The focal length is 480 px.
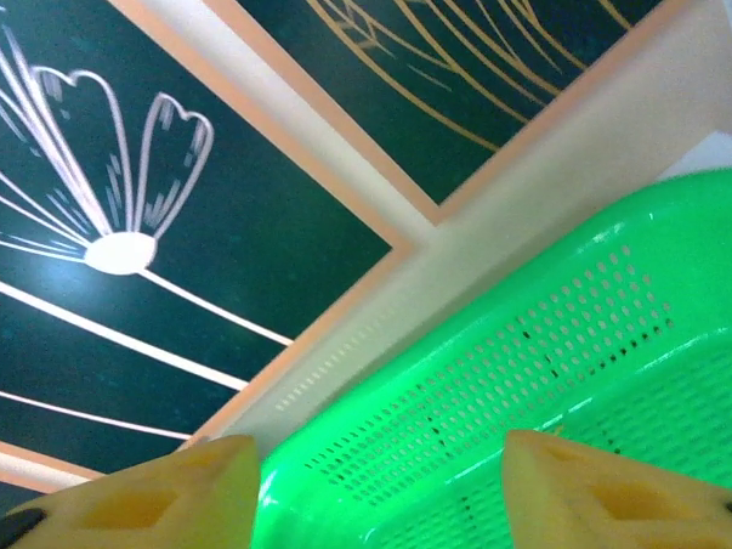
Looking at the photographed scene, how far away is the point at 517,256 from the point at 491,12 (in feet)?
0.548

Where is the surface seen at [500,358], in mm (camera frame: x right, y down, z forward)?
(79, 49, 279)

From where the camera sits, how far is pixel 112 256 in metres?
0.297

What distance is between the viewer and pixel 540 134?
315mm

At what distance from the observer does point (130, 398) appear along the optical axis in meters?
0.360

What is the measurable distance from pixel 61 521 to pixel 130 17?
244mm

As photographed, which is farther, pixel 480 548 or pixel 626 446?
pixel 480 548

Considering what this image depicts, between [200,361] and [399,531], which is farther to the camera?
[200,361]

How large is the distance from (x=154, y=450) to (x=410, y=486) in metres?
0.217

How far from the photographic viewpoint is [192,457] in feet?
0.263

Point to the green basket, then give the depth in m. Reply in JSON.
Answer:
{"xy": [550, 386], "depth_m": 0.290}

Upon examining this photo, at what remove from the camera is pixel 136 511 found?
0.234 feet

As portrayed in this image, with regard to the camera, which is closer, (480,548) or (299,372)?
(480,548)

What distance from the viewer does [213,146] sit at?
0.274 meters

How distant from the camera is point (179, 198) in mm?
287

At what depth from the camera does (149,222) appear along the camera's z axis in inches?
11.44

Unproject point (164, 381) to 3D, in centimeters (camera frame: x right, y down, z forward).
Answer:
(-15.2, 8.1, 35.8)

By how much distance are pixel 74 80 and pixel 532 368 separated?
0.962ft
